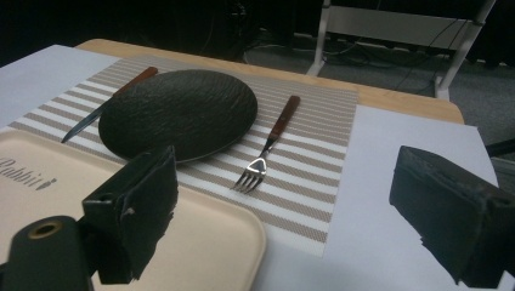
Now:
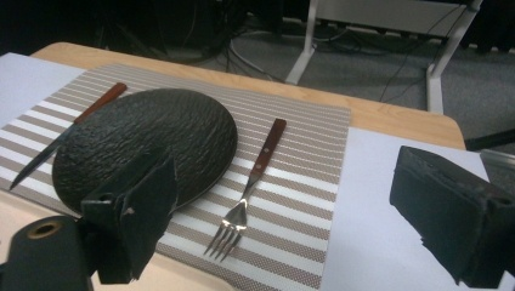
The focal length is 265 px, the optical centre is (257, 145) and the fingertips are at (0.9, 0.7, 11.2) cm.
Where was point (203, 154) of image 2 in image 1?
[227, 120]
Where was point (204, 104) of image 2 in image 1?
[227, 82]
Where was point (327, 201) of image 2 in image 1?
[337, 159]
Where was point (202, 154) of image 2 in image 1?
[226, 120]
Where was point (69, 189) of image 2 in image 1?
[114, 141]
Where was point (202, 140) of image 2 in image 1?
[226, 109]
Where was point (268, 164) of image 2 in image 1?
[284, 131]
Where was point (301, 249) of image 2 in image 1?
[313, 192]
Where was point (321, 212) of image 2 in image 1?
[331, 167]
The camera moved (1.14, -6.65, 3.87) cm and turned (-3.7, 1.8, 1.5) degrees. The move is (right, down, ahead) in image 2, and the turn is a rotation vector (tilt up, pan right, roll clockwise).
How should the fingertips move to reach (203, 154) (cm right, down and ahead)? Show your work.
In image 1: (227, 120)
Lens distortion: small
With the camera's turn undone = (227, 120) rotated by (3.7, -1.8, -1.5) degrees = (217, 103)
Shift in y = 103 - 154 = -51 px
Pixels from centre = 103 - 145 = -42 px
Depth = (focal length * move down - pixels from centre * move ahead) / shift = (265 * (-6.65) - (-42) * 3.87) / (-51) = (-1762.25 - (-162.54)) / (-51) = -1599.71 / (-51) = 31.4 cm
Right of the camera = (x - centre x) * depth / focal length = (203 - 257) * 31.4 / 265 = -6.4 cm
Down from the camera = (y - centre y) * depth / focal length = (154 - 145) * 31.4 / 265 = 1.1 cm
From the fingertips = (right, down, depth) - fingertips = (-6.4, 1.1, 31.4) - (0.9, 0.7, 11.2) = (-7.3, 0.4, 20.2) cm
Between the fingers? no
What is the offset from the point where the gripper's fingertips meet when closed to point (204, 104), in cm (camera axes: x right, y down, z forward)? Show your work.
In image 1: (227, 82)
Lens distortion: small
With the camera's turn undone = (227, 82) rotated by (3.7, -1.8, -1.5) degrees = (216, 64)
Shift in y = 64 - 104 = -40 px
Pixels from centre = 64 - 145 = -81 px
Depth = (focal length * move down - pixels from centre * move ahead) / shift = (265 * (-6.65) - (-81) * 3.87) / (-40) = (-1762.25 - (-313.47)) / (-40) = -1448.78 / (-40) = 36.2 cm
Right of the camera = (x - centre x) * depth / focal length = (204 - 257) * 36.2 / 265 = -7.2 cm
Down from the camera = (y - centre y) * depth / focal length = (104 - 145) * 36.2 / 265 = -5.6 cm
From the fingertips = (right, down, depth) - fingertips = (-7.2, -5.6, 36.2) - (0.9, 0.7, 11.2) = (-8.1, -6.3, 25.0) cm
Between the fingers? no
